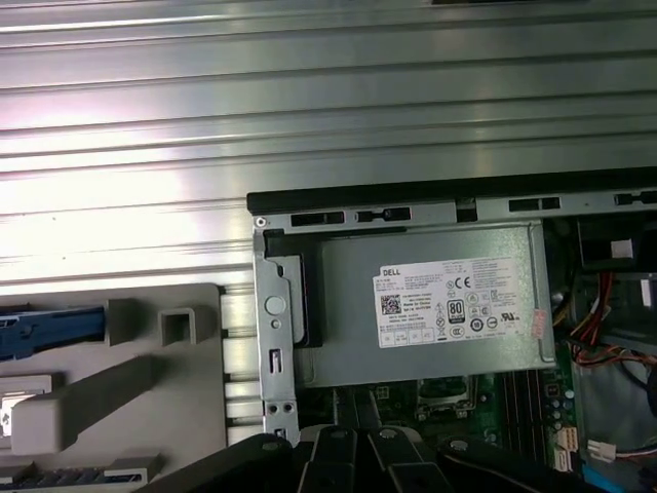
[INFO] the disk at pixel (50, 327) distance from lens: 26.2 cm.
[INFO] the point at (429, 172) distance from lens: 37.9 cm.
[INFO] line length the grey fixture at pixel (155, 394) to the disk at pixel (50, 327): 12.7 cm.
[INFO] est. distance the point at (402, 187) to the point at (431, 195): 1.5 cm.
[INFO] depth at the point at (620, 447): 36.3 cm.
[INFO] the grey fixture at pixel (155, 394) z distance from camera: 35.9 cm.
